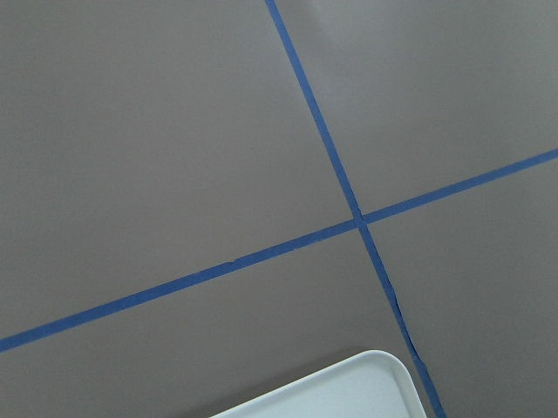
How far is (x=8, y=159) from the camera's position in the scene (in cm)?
36.6

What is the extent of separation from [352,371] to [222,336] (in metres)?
0.121

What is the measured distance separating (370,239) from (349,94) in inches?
6.28

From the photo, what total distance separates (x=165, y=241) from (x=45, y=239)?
0.333 feet

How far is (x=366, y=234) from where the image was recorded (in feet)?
1.321

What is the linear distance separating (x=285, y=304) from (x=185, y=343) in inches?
3.71

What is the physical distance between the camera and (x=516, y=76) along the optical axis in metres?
0.481

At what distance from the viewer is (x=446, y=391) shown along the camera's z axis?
0.376 metres

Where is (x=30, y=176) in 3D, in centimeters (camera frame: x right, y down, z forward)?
(-22.5, -3.2, 36.6)

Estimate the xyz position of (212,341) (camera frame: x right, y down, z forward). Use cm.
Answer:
(-5.9, 11.4, 35.5)

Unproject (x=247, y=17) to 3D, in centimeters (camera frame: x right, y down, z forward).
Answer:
(-3.5, -21.2, 44.3)

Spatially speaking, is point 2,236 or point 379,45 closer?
point 2,236

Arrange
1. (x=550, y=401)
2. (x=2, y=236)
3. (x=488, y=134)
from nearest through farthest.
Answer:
(x=2, y=236)
(x=550, y=401)
(x=488, y=134)

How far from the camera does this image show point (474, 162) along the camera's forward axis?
44.3cm

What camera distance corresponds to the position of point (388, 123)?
1.437 ft

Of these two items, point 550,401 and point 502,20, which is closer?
point 550,401

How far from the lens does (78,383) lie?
1.085 feet

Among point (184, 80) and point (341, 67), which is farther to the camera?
point (341, 67)

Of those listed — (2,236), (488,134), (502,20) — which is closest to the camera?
(2,236)

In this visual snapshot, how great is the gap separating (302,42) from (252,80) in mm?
76

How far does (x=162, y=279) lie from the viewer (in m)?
0.361

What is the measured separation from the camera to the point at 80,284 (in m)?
0.350

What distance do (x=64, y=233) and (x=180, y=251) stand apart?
10.2 cm
